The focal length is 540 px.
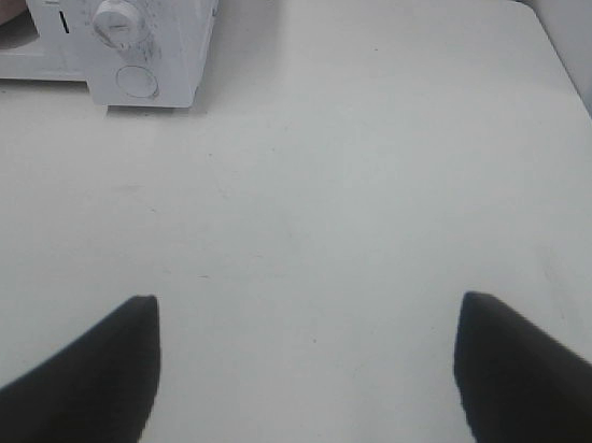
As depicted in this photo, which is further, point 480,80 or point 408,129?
point 480,80

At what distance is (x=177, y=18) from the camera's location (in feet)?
1.432

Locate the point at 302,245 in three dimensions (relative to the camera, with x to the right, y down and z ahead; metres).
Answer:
(0.006, 0.019, 0.434)

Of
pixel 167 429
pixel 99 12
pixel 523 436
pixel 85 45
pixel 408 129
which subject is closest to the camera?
pixel 523 436

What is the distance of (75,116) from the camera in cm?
52.5

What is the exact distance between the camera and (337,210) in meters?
0.456

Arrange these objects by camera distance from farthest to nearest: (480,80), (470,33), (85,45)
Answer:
(470,33), (480,80), (85,45)

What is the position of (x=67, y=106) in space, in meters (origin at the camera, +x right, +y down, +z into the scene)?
(-0.225, -0.113, 0.533)

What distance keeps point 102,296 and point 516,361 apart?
14.21 inches

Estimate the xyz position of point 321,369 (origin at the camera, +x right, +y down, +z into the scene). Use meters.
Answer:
(0.017, 0.100, 0.371)

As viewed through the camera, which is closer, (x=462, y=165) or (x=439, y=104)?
(x=462, y=165)

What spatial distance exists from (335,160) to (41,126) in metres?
0.281

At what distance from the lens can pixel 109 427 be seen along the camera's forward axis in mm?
94

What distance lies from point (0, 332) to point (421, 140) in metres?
0.382

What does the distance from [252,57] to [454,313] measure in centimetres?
35.5

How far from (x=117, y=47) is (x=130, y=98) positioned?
0.223 feet

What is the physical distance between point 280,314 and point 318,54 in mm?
326

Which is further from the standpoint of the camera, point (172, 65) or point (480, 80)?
point (480, 80)

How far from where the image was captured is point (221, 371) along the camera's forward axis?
37.0 cm

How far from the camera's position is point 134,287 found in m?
0.409

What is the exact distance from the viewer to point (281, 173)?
481 mm

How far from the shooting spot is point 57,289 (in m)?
0.408

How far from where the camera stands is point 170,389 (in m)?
0.363
